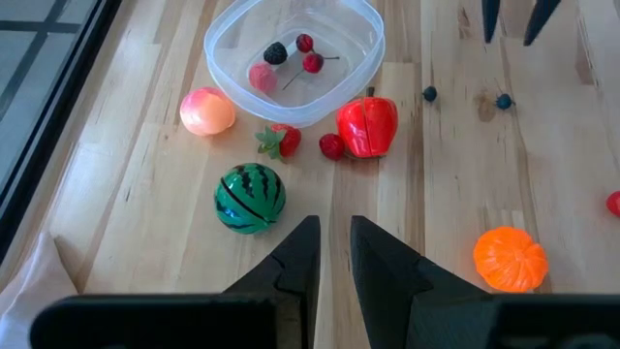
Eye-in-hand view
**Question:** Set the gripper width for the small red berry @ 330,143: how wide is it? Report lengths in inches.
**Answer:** Around 0.9 inches.

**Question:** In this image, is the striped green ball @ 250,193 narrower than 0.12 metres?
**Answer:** Yes.

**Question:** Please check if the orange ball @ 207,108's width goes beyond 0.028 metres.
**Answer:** Yes.

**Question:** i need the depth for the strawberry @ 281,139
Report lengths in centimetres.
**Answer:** Around 30.4 centimetres.

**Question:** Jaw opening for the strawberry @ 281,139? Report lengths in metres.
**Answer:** Around 0.037 metres.

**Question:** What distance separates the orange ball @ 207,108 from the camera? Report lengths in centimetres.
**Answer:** Around 30.9 centimetres.

